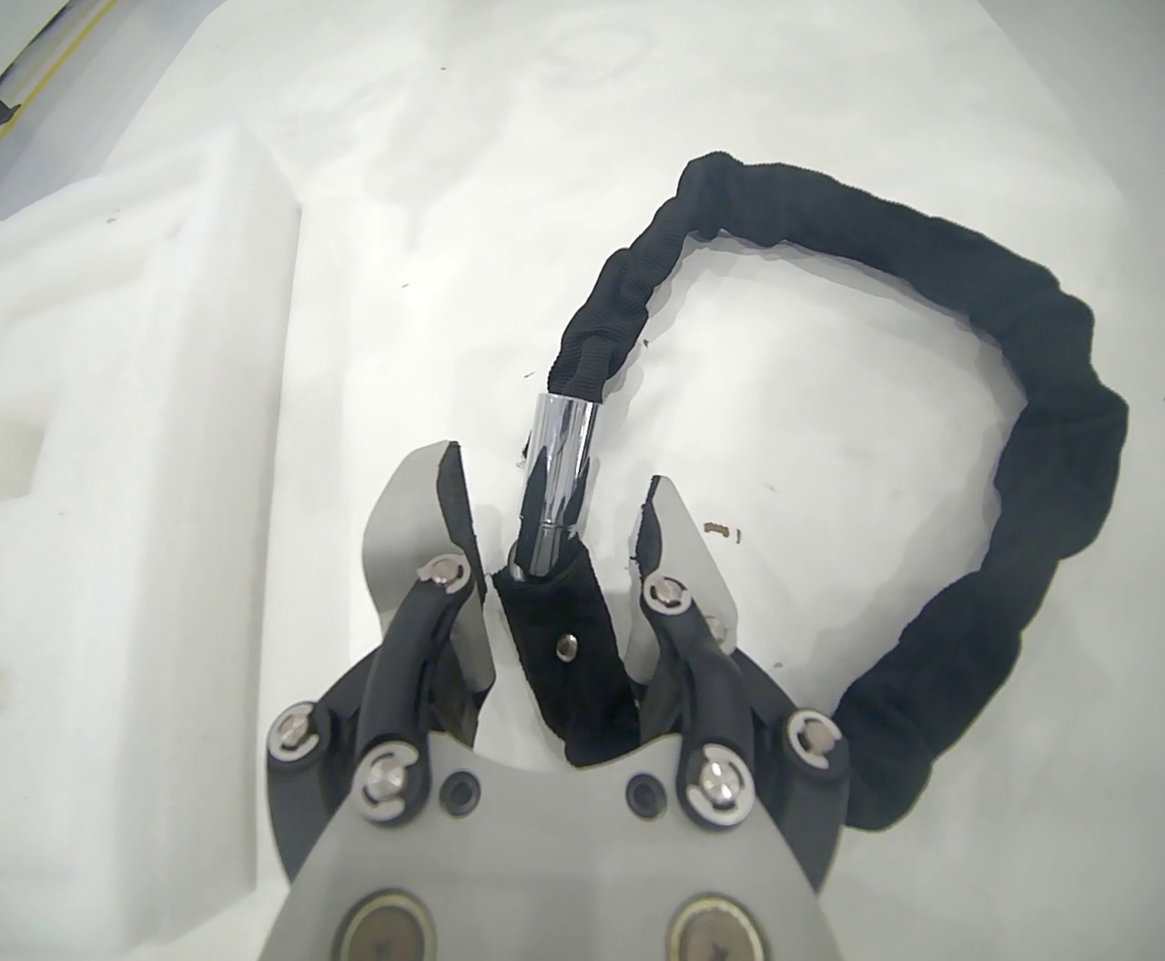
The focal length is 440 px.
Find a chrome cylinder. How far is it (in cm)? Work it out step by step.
Pixel: (561, 440)
Edge pixels: (540, 577), (566, 396)
Apparent span = √((566 - 540)² + (577 - 396)²) = 183 px
Physical span ≈ 5.0 cm
Distance from the camera = focal length · physical span / apparent span = 440 · 5.0 / 183 = 12.0 cm
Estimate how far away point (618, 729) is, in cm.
11.3
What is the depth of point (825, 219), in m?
0.158
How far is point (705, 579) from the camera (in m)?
0.096
